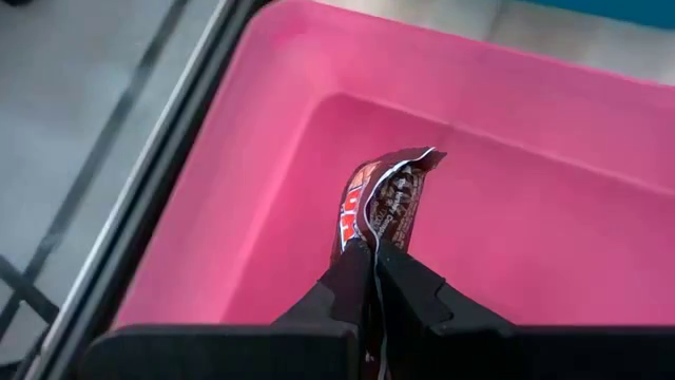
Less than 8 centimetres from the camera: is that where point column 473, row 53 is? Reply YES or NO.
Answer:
NO
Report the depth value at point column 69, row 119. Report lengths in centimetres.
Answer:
Roughly 139.9 centimetres
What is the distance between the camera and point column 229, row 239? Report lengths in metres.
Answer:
Roughly 0.190 metres
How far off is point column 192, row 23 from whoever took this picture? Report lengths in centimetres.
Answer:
Roughly 130.9 centimetres
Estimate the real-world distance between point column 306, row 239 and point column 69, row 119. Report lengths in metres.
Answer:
Roughly 1.668 metres
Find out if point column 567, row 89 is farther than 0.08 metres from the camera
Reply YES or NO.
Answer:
YES
